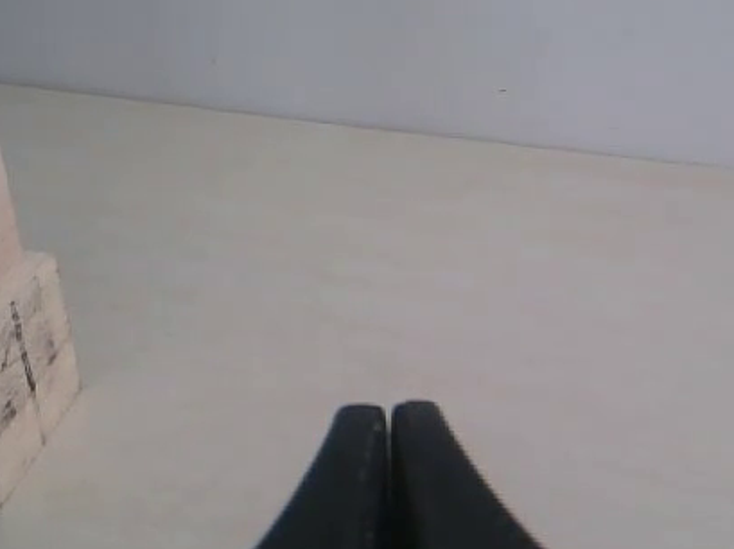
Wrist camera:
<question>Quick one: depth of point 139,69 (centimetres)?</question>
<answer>Around 75.3 cm</answer>
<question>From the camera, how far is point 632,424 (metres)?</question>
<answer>Around 0.416 m</answer>
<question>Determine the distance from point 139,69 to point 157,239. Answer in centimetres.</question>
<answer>Around 25.2 cm</answer>
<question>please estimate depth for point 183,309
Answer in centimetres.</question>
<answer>Around 49.6 cm</answer>
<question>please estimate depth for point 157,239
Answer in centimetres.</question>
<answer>Around 56.3 cm</answer>
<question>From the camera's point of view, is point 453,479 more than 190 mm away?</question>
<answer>No</answer>
